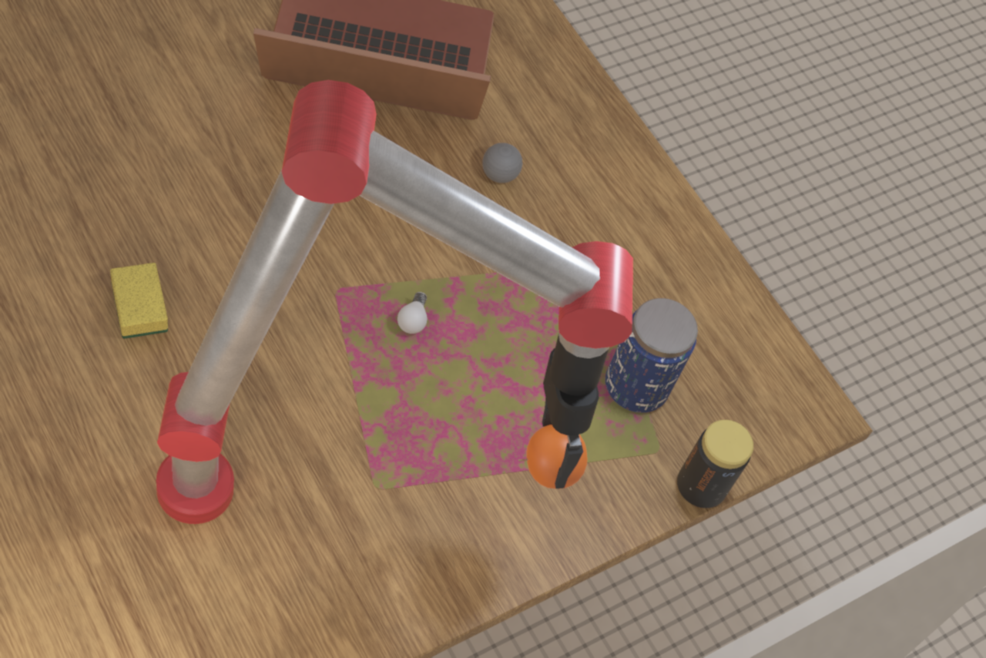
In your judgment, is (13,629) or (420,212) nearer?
(420,212)

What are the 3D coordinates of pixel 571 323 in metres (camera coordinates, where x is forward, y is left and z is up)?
(1.399, -0.073, 0.005)

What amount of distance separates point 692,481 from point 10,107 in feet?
3.469

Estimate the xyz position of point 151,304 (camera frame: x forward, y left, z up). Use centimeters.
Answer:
(191.4, 43.3, 3.1)

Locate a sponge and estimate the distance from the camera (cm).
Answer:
[139,300], 191.4 cm

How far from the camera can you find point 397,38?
2.247m

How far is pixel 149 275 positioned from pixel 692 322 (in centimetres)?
69.4

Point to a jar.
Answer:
[715,464]

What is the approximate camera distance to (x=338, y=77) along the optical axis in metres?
2.112

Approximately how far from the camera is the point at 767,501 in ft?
9.623

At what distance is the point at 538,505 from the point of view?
74.37 inches

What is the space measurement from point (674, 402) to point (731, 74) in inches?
66.98

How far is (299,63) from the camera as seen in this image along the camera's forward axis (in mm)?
2079

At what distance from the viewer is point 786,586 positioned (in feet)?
9.327

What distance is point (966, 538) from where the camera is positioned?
149.4cm

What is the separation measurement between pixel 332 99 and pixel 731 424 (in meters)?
0.807

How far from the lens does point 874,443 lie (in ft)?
9.992

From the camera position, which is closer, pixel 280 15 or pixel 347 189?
pixel 347 189

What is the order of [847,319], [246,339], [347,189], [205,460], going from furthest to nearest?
[847,319]
[205,460]
[246,339]
[347,189]
